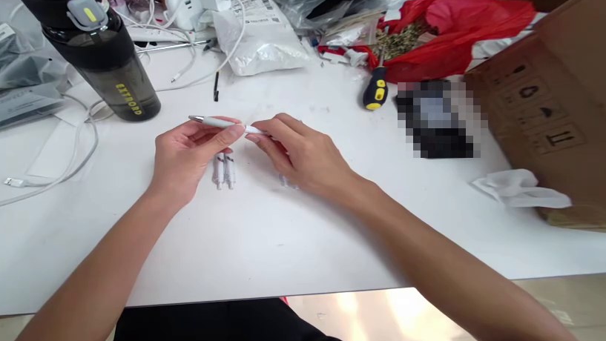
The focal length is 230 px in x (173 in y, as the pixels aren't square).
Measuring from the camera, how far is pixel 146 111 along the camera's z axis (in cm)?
31.7

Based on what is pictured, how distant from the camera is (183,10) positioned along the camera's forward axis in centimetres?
39.9

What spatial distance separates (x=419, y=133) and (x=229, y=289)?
440 mm

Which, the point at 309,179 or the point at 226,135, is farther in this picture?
the point at 309,179

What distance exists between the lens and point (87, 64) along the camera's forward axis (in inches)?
8.04

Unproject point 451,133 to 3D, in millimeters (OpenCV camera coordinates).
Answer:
(217, -77, 457)

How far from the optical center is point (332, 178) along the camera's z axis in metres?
0.29

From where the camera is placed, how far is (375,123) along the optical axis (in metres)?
0.46

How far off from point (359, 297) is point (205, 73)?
3.867ft

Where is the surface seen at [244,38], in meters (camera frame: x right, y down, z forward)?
(-0.095, -0.290, 0.377)

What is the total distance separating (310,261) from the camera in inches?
12.14

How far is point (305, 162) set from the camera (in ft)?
0.88

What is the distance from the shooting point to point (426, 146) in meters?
0.47

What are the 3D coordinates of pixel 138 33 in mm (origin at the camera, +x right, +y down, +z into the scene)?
(-307, -351, 375)

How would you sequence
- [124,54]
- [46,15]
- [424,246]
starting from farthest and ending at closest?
[424,246] → [124,54] → [46,15]

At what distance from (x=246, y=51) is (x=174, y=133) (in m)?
0.25

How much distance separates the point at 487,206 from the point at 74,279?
1.828ft

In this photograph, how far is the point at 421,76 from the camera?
492 millimetres

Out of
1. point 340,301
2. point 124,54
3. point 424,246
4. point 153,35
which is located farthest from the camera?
point 340,301

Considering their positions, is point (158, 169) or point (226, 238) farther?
point (226, 238)

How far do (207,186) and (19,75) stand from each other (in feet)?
1.23

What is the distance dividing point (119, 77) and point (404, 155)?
0.47 meters

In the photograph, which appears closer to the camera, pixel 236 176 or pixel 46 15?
pixel 46 15
